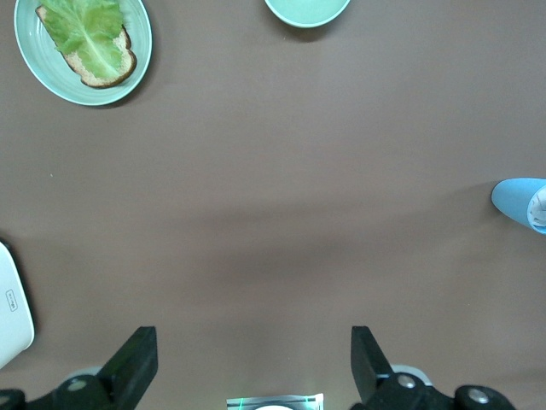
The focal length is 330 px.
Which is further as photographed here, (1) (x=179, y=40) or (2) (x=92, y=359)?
(2) (x=92, y=359)

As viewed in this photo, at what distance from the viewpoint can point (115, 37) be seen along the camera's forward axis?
494 mm

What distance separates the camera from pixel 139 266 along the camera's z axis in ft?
1.945

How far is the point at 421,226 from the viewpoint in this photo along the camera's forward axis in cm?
57.4

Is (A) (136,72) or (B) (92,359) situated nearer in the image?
(A) (136,72)

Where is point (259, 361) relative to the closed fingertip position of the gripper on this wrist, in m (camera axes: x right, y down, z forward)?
(-0.021, 0.235, 0.475)

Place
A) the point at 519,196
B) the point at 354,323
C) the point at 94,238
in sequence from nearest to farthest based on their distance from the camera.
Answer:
the point at 519,196 → the point at 94,238 → the point at 354,323

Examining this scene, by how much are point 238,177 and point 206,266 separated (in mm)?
171

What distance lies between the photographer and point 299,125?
0.534 metres

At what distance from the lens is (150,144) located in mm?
541

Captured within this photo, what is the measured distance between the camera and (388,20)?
496 mm

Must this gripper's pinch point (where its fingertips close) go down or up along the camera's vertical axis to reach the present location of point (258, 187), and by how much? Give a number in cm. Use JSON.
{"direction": "up", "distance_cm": 9.8}

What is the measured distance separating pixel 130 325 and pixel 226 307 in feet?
0.619

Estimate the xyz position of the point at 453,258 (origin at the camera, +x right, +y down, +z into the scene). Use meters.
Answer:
(0.318, 0.089, 0.588)

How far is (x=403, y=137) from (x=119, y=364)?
0.526 metres

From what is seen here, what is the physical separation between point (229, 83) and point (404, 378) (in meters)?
0.498

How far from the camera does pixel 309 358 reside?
0.637 meters

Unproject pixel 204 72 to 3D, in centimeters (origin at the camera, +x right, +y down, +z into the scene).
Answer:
(-11.1, -21.3, 51.4)

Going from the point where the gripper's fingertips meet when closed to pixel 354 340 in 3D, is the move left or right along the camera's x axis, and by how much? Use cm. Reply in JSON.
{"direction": "right", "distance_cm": 4.4}

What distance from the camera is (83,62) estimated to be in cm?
49.4

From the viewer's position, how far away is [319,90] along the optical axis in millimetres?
521

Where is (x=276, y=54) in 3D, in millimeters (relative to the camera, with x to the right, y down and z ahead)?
(2, -238, 508)

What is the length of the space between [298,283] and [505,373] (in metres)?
0.455

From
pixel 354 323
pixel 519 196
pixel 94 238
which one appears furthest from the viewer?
pixel 354 323

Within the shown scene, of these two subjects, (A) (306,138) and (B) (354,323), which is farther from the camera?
(B) (354,323)

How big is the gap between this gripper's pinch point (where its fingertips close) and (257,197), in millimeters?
406

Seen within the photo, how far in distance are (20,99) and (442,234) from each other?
736 millimetres
